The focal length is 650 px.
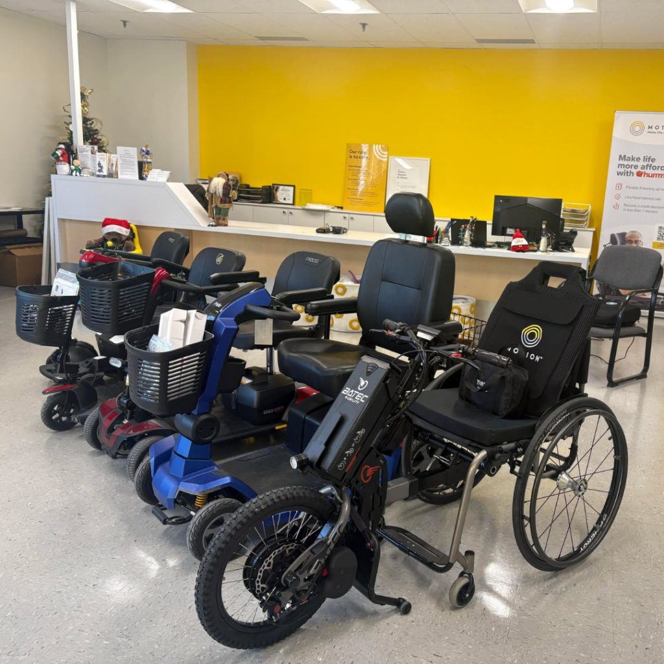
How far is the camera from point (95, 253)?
3.54 metres

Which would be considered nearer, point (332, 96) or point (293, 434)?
point (293, 434)

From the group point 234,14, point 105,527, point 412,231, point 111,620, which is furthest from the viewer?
point 234,14

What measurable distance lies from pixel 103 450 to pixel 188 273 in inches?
62.2

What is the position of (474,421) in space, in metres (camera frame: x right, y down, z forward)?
(0.48, 0.30, 2.16)

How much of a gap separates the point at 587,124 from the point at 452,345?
18.8ft

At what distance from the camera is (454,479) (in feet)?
7.59

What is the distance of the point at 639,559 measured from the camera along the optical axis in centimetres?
240

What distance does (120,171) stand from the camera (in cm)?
577

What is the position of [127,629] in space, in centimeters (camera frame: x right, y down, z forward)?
(-61, 89, 195)

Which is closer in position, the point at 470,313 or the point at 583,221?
the point at 470,313

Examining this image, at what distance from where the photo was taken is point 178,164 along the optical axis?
818 centimetres

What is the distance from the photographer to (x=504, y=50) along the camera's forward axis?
6.88m

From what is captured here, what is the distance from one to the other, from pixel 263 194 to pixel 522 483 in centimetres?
629

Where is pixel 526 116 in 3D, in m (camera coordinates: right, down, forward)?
(2.09, -2.32, 6.99)

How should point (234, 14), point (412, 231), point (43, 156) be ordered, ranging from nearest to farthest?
point (412, 231) → point (234, 14) → point (43, 156)

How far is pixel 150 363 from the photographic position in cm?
224

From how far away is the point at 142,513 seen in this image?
2.60 m

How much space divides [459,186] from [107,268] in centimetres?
496

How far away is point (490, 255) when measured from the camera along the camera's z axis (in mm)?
4902

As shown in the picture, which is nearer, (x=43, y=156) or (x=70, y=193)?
(x=70, y=193)

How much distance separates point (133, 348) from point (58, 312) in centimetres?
124

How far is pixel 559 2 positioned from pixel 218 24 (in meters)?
3.38
